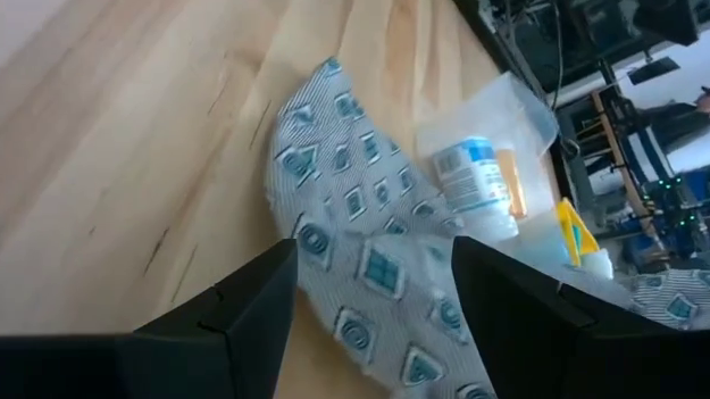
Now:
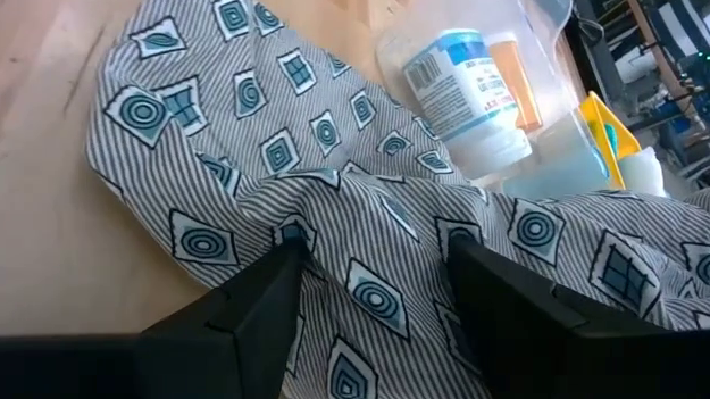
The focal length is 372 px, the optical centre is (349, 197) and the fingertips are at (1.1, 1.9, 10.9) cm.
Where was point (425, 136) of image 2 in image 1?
[446, 209]
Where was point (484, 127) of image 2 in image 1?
[487, 209]
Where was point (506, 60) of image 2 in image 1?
[505, 163]
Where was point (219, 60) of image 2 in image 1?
[331, 134]
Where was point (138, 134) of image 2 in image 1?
[290, 176]
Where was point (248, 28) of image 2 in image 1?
[349, 116]
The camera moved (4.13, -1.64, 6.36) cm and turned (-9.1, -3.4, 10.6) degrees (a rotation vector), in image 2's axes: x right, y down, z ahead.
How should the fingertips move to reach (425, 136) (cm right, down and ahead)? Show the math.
Match in image 1: (446, 209)
Lens distortion: small
Corrected for the turn = (446, 209) rotated by (9.1, 3.4, -10.6) degrees = (466, 129)
Parallax in x = 466 - 425 = 41 px
Pixels from centre = 466 - 349 = 117 px
Depth = (focal length * move right - pixels from centre * move ahead) / parallax = (372 * 4.13 - 117 * 6.36) / 41 = (1536.36 - 744.12) / 41 = 792.24 / 41 = 19.3 cm
Right of the camera = (x - centre x) * depth / focal length = (425 - 349) * 19.3 / 372 = 3.9 cm
Down from the camera = (y - centre y) * depth / focal length = (136 - 197) * 19.3 / 372 = -3.2 cm
From the fingertips = (right, down, depth) - fingertips = (3.9, -3.2, 19.3) - (1.1, 1.9, 10.9) = (2.8, -5.1, 8.4) cm
Would closing now pinch that exact spot? no
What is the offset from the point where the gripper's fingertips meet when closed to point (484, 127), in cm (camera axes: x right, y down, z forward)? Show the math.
Match in image 1: (487, 209)
Lens distortion: small
Corrected for the turn = (487, 209) rotated by (9.1, 3.4, -10.6) degrees = (509, 121)
Parallax in x = 509 - 484 = 25 px
Pixels from centre = 509 - 349 = 160 px
Depth = (focal length * move right - pixels from centre * move ahead) / parallax = (372 * 4.13 - 160 * 6.36) / 25 = (1536.36 - 1017.6) / 25 = 518.76 / 25 = 20.8 cm
Right of the camera = (x - centre x) * depth / focal length = (484 - 349) * 20.8 / 372 = 7.5 cm
Down from the camera = (y - centre y) * depth / focal length = (127 - 197) * 20.8 / 372 = -3.9 cm
From the fingertips = (right, down, depth) - fingertips = (7.5, -3.9, 20.8) - (1.1, 1.9, 10.9) = (6.4, -5.8, 9.9) cm
Would closing now pinch that exact spot? no
